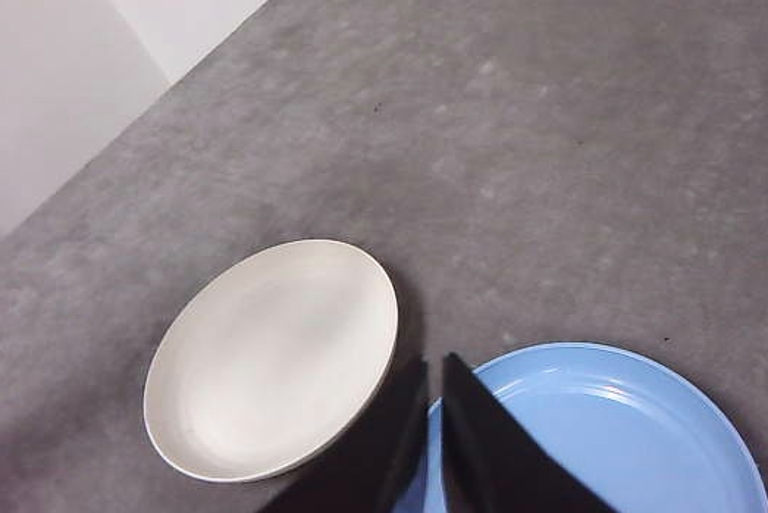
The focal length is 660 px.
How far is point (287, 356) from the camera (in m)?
0.502
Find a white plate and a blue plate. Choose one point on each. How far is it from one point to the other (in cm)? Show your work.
White plate: at (278, 353), depth: about 50.8 cm
Blue plate: at (623, 422), depth: about 38.8 cm
Gap in the image plane: about 23.0 cm
Depth gap = 50.8 - 38.8 = 12.0 cm
Total distance = sqrt(gap in the image plane^2 + depth gap^2) = sqrt(23.0^2 + 12.0^2) = 25.9 cm
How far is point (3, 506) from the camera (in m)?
0.491
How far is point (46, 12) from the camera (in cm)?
124.8
